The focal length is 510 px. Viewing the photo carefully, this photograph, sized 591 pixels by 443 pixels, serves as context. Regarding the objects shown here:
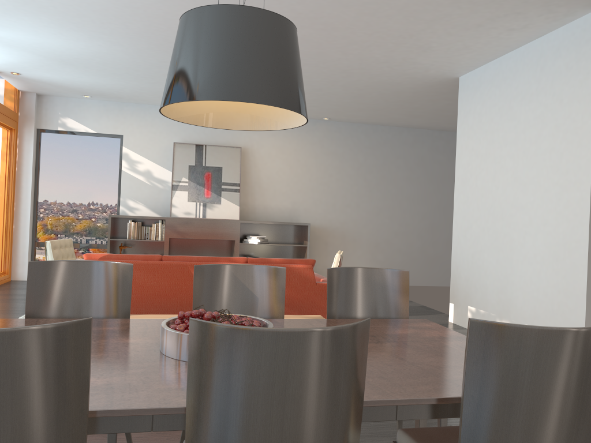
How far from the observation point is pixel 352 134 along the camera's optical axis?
32.6 ft

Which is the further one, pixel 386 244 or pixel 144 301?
pixel 386 244

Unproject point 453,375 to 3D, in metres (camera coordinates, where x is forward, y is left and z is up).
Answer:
(1.74, -0.54, -0.54)

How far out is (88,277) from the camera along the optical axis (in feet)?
8.43

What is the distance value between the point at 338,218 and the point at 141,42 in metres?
5.22

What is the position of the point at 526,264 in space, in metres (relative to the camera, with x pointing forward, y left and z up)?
(5.16, -2.33, -0.48)

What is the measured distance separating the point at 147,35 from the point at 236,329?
5120 mm

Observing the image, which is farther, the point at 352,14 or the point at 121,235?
the point at 121,235

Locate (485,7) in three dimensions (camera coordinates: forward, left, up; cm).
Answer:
(447, -166, 183)

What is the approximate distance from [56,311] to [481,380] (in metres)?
1.99

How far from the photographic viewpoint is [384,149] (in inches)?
397

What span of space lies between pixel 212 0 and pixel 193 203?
4811 millimetres

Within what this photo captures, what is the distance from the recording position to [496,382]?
139cm

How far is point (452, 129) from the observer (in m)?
10.2

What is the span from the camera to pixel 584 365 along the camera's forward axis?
1.37 meters

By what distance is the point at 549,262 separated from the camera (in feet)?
15.9

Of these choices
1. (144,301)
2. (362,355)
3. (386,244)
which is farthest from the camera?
(386,244)

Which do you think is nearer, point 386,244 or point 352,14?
point 352,14

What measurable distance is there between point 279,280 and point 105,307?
883mm

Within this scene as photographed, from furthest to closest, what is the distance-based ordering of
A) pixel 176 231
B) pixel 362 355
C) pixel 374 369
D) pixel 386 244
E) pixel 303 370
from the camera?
pixel 386 244
pixel 176 231
pixel 374 369
pixel 362 355
pixel 303 370

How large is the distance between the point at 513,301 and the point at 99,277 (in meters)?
4.31

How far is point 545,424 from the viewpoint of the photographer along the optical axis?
1380 millimetres

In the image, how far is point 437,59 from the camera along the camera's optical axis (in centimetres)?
591
